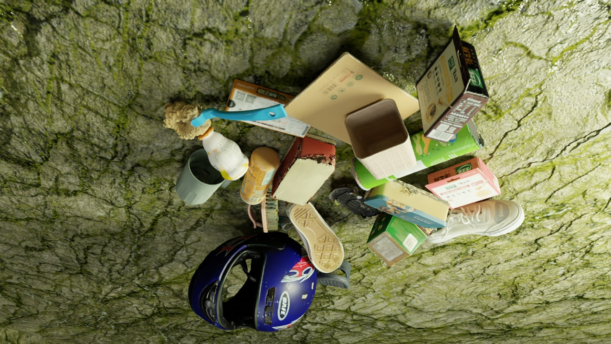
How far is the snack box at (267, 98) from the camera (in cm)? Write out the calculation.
Opposite edges: (226, 102), (309, 127)
Actual size across the line of sight ≈ 15.1 cm
Apparent size = sqrt((309 - 226)^2 + (127 - 102)^2) = 87 px
Focal length ≈ 440 px
Distance = focal length * actual size / apparent size = 440 * 15.1 / 87 = 76.4 cm
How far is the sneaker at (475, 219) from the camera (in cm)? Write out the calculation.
Opposite edges: (431, 234), (522, 222)
Actual size across the line of sight ≈ 21.1 cm
Apparent size = sqrt((522 - 431)^2 + (234 - 222)^2) = 92 px
Distance = focal length * actual size / apparent size = 440 * 21.1 / 92 = 100.9 cm
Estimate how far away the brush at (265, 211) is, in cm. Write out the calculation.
Opposite edges: (270, 186), (270, 231)
Actual size across the line of sight ≈ 10.5 cm
Apparent size = 231 - 186 = 45 px
Distance = focal length * actual size / apparent size = 440 * 10.5 / 45 = 102.7 cm
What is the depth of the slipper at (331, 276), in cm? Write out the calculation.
Opposite edges: (317, 274), (350, 274)
Actual size across the line of sight ≈ 10.0 cm
Apparent size = 350 - 317 = 33 px
Distance = focal length * actual size / apparent size = 440 * 10.0 / 33 = 133.3 cm
